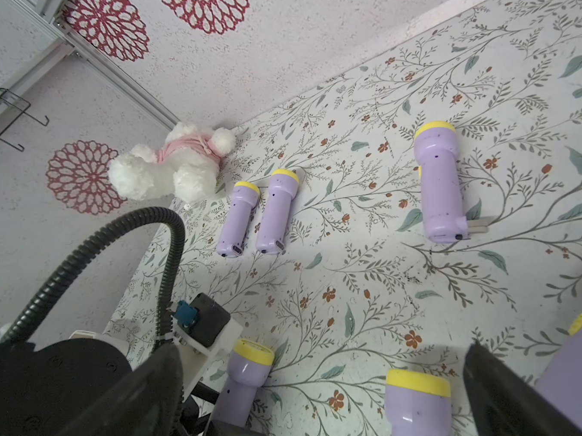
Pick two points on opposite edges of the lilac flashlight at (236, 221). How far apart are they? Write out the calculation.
Physical size ≈ 12.3 cm
Edges: (226, 256), (249, 182)
Apparent size = √((249 − 226)² + (256 − 182)²) = 77 px
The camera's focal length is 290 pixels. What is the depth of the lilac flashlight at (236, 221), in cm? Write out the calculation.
Depth = focal length × physical size ÷ apparent size = 290 × 12.3 ÷ 77 = 46.3 cm
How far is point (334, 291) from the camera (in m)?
0.328
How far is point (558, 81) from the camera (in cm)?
30.8
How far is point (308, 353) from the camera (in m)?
0.308
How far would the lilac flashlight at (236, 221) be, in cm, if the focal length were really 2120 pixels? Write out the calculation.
Depth = focal length × physical size ÷ apparent size = 2120 × 12.3 ÷ 77 = 338.6 cm
